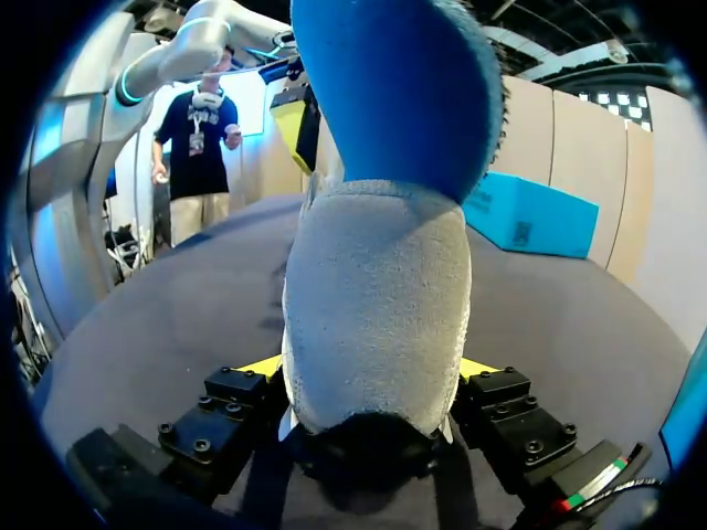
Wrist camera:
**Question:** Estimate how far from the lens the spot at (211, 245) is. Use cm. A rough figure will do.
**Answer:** 35 cm

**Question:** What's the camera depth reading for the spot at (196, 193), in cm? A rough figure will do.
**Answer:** 89 cm

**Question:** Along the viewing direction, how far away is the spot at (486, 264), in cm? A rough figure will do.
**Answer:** 32 cm

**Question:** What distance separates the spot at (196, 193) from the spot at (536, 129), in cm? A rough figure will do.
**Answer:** 241 cm

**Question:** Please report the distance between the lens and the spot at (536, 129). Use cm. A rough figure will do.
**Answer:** 127 cm

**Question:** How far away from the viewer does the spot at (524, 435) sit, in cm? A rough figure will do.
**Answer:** 4 cm

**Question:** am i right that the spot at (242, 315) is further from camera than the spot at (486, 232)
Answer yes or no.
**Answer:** no

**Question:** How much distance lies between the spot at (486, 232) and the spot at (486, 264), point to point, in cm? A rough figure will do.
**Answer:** 16 cm

